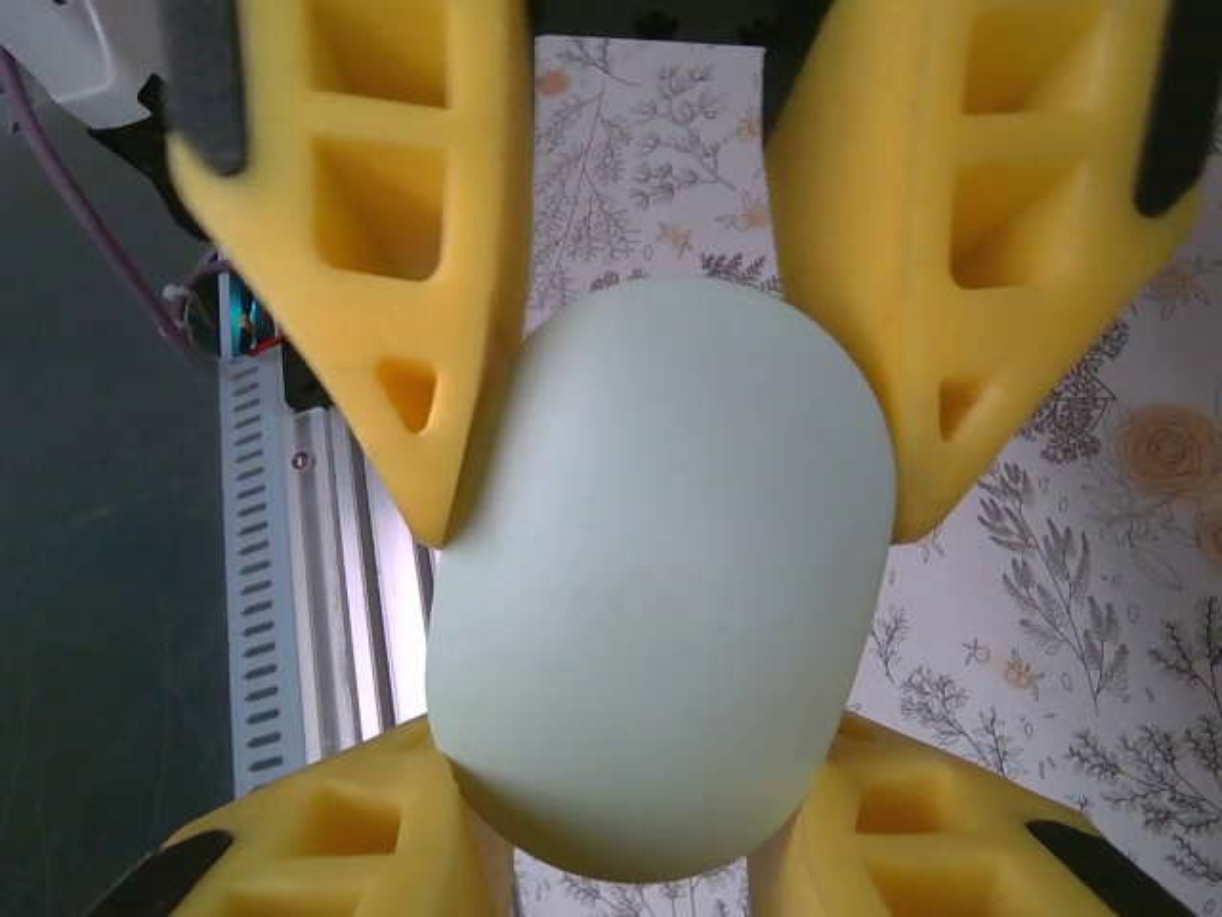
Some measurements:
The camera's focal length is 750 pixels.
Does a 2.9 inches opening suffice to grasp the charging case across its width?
Yes.
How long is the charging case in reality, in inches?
Around 2.3 inches long.
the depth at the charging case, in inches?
2.6 inches.
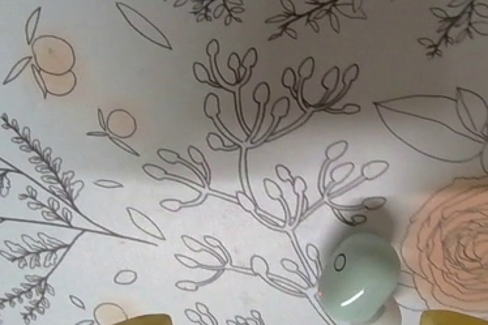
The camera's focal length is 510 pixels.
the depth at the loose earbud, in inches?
4.4 inches.
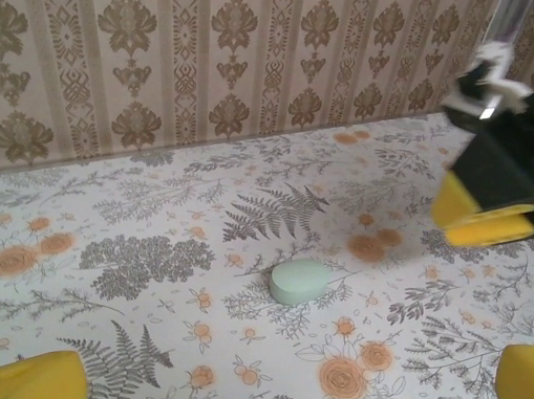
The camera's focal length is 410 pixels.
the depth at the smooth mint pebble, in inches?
15.4 inches.
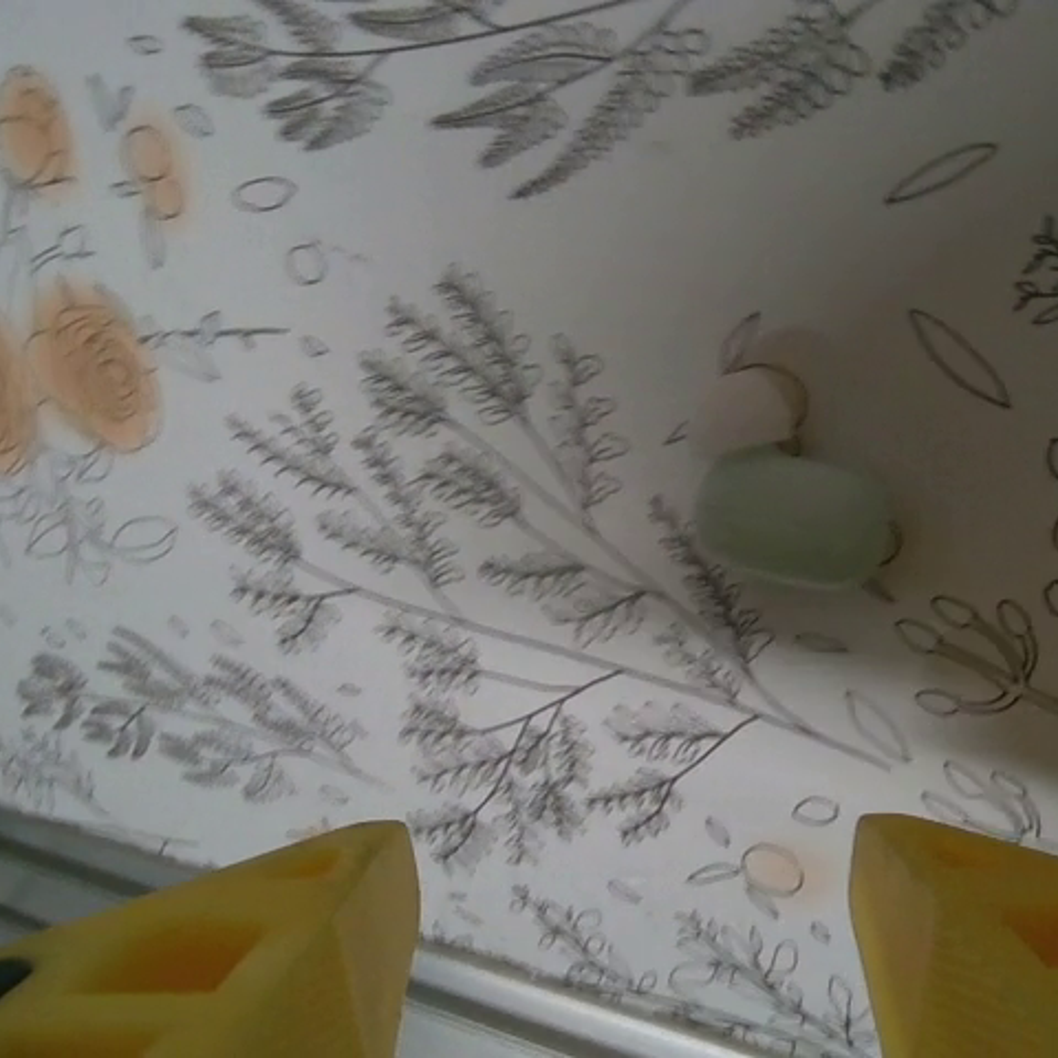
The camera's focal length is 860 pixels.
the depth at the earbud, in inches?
4.0 inches.
